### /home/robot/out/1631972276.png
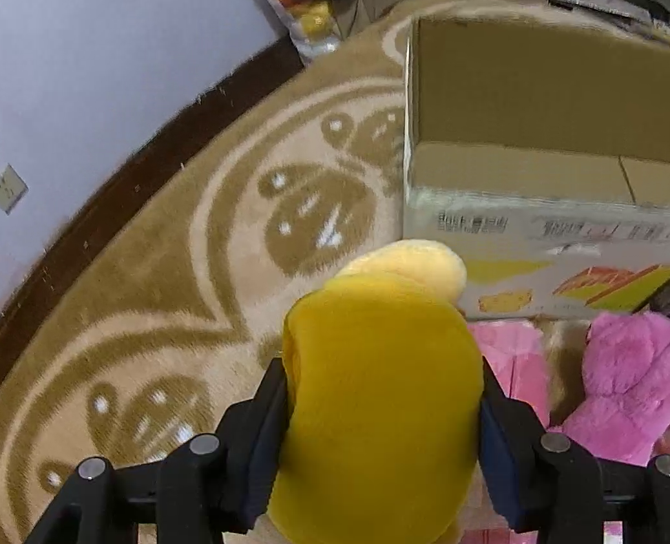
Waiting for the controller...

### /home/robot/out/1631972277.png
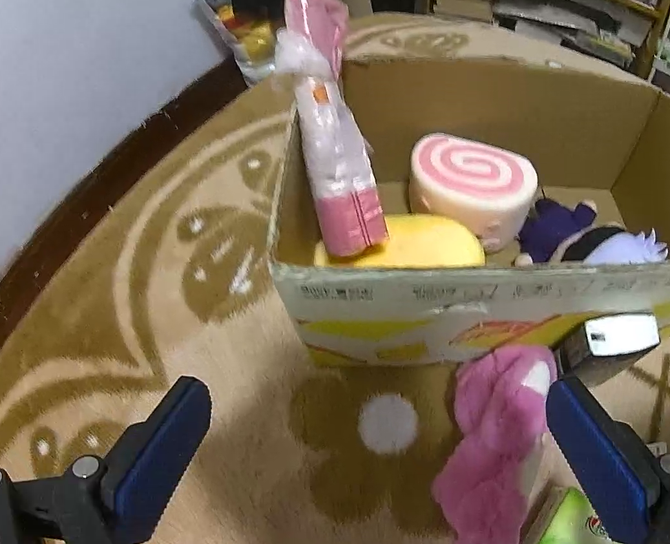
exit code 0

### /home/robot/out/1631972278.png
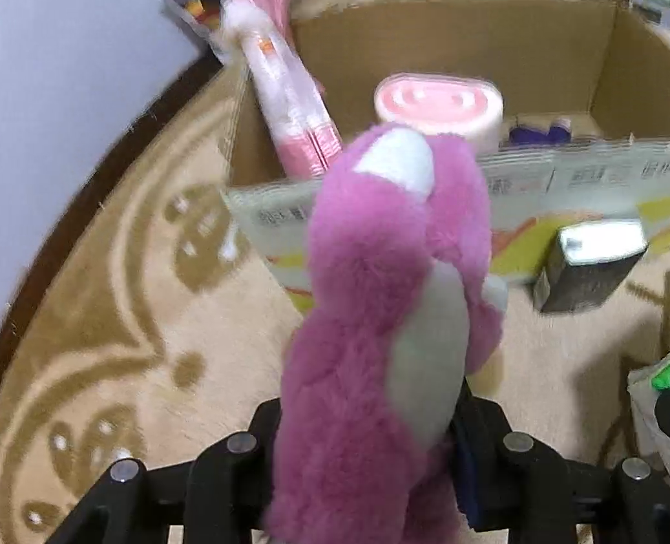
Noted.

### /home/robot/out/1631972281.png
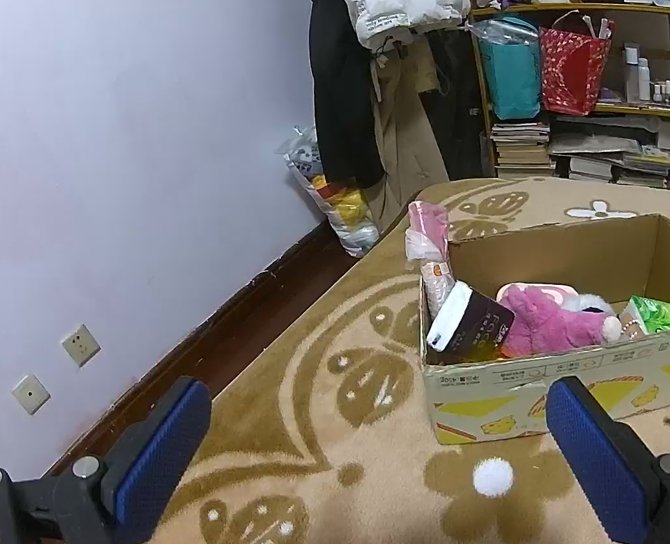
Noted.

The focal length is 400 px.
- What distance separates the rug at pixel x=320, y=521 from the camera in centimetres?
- 27.3 cm
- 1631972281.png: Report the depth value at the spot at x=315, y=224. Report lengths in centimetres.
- 153.4 cm
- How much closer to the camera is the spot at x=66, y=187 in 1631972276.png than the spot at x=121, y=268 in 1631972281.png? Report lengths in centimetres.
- 13.4 cm
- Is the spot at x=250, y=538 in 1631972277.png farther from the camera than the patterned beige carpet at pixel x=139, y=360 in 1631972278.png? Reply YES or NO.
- NO
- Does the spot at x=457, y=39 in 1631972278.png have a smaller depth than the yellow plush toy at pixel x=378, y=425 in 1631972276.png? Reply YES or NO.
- NO
